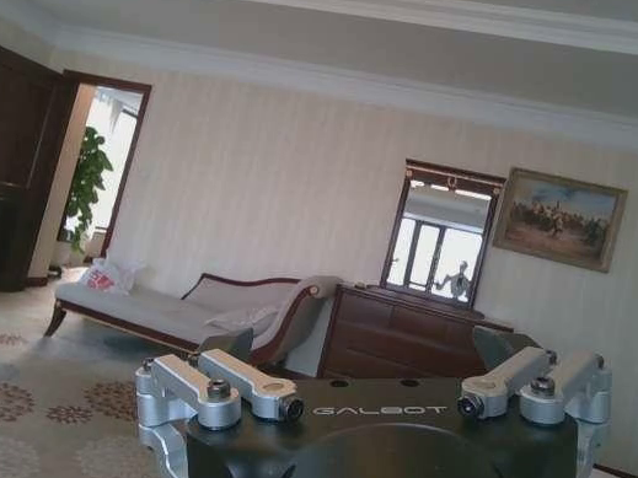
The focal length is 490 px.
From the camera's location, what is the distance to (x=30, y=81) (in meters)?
3.923

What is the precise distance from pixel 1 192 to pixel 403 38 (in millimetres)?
3302

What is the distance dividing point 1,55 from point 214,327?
2671 mm

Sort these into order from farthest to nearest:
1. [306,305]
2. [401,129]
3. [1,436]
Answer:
[401,129] > [306,305] > [1,436]

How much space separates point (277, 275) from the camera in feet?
12.222

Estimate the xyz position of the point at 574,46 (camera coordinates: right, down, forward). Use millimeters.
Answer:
(1351, -1021, 2469)

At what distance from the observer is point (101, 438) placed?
2.237m

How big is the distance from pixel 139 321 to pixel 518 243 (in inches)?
103.16

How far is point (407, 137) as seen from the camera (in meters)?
3.581

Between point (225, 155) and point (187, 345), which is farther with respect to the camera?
point (225, 155)

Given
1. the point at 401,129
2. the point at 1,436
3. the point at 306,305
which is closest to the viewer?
the point at 1,436

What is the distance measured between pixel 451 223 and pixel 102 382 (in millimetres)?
2455

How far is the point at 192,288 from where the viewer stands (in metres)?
3.841

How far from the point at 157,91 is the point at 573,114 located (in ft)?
10.570

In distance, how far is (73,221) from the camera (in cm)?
507.9

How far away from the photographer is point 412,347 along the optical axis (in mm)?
3054

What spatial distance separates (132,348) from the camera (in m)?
3.534

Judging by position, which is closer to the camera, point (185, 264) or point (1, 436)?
point (1, 436)

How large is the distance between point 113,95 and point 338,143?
2232 millimetres

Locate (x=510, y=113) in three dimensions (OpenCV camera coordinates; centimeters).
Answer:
(138.5, -90.8, 342.1)

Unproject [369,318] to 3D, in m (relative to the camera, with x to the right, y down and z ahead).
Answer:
(0.325, 0.512, 3.129)

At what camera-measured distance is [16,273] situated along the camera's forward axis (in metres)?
4.115
